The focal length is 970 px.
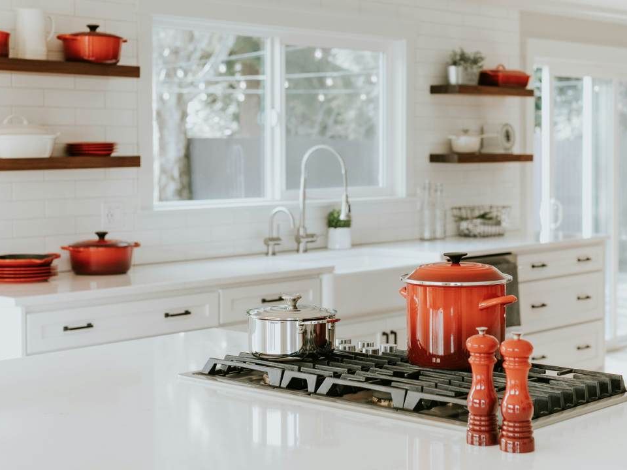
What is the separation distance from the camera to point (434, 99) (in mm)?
5806

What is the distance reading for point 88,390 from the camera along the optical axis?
193 cm

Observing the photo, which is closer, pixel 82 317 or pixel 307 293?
pixel 82 317

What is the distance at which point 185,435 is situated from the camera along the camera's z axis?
1588mm

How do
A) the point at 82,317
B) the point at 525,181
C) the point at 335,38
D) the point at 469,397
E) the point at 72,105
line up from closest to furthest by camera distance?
the point at 469,397 < the point at 82,317 < the point at 72,105 < the point at 335,38 < the point at 525,181

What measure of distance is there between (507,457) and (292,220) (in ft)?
11.8

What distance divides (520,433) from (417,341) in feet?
1.62

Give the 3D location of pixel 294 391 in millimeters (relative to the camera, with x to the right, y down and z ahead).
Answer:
(-36, 296, 1833)

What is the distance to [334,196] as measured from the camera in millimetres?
5417

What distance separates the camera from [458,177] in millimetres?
6008

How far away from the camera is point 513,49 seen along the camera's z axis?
6274mm

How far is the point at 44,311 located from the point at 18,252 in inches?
30.0

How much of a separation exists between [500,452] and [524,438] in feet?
0.14

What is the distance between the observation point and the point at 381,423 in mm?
1650

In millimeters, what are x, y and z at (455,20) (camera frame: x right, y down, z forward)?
(867, -1309, 5888)

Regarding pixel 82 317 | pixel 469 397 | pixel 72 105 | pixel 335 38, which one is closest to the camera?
pixel 469 397

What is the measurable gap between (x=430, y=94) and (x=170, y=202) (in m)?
1.88

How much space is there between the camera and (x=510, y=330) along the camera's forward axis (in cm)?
526

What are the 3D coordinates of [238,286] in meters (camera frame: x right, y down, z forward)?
(-0.31, 0.22, 4.05)

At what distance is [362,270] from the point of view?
4.45 metres

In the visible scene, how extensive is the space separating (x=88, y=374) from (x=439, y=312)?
77cm

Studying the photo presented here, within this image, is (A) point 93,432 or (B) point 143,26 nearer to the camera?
(A) point 93,432
